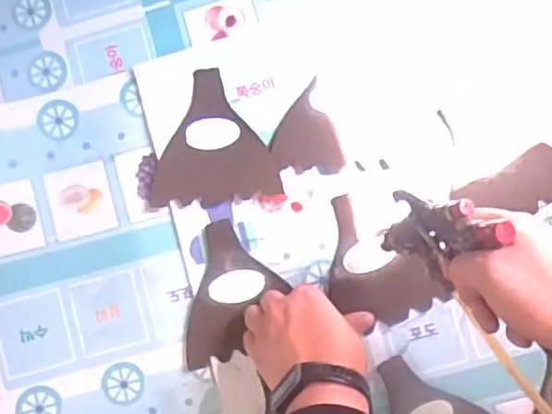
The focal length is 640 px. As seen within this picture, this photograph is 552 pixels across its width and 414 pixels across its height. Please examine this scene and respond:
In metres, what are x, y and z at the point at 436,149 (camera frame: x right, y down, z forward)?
(0.146, -0.052, 0.590)

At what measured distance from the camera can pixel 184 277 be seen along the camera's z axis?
601 mm

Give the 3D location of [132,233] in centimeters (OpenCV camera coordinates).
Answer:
(-13.5, 2.5, 60.3)

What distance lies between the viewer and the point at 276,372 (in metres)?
0.507

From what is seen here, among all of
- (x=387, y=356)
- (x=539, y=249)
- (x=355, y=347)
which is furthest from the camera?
(x=387, y=356)

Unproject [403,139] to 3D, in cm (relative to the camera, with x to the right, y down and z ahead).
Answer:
(11.5, -6.2, 58.9)

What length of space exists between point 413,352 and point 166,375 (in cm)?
22.8

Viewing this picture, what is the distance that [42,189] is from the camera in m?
0.606

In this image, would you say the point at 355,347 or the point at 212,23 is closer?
the point at 355,347

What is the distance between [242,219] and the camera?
0.596 metres

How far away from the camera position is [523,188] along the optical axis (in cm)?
58.6

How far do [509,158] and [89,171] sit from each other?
389mm

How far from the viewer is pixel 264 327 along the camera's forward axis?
0.526 m

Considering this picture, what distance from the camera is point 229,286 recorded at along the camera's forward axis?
0.588 meters

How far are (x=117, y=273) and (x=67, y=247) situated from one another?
2.12 inches

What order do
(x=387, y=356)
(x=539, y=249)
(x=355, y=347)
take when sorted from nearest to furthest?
(x=539, y=249)
(x=355, y=347)
(x=387, y=356)

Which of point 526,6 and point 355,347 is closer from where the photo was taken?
point 355,347

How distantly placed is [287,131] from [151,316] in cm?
21.5

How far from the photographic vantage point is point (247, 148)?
0.592m

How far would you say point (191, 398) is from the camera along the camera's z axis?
1.964 feet

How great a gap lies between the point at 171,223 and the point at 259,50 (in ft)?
0.595

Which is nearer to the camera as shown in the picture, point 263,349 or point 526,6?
point 263,349

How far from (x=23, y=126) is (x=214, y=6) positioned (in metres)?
0.216
